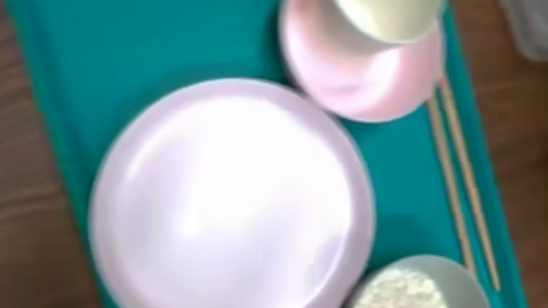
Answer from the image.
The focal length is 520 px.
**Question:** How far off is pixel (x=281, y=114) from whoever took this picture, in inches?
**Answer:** Around 14.6 inches.

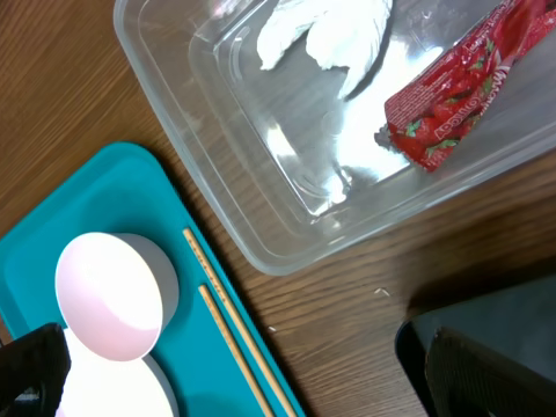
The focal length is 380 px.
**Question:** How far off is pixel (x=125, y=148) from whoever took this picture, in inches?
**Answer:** Around 13.1 inches.

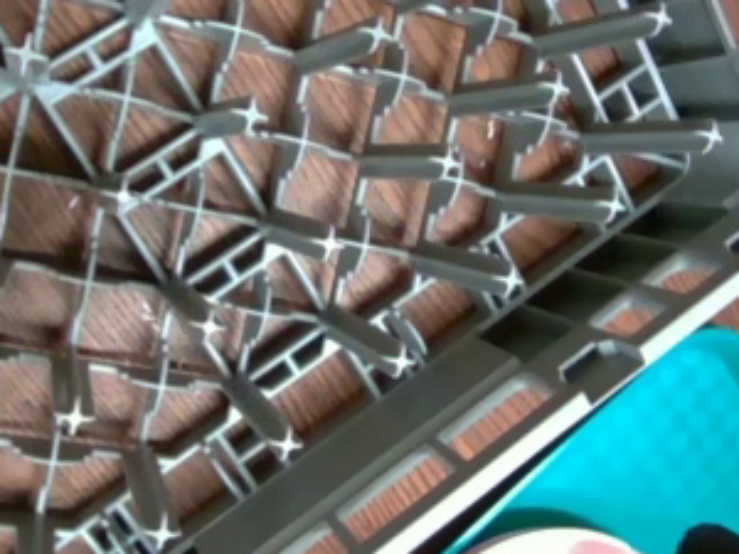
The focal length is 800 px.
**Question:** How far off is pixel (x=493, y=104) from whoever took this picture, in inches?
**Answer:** Around 14.4 inches.

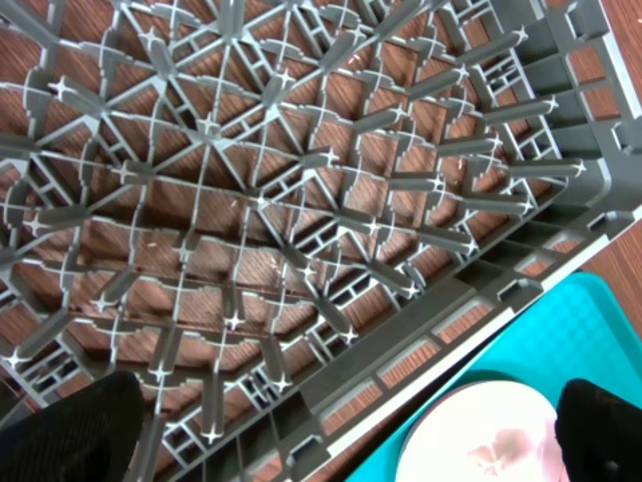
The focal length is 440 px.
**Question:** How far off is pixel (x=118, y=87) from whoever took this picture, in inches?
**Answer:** Around 12.4 inches.

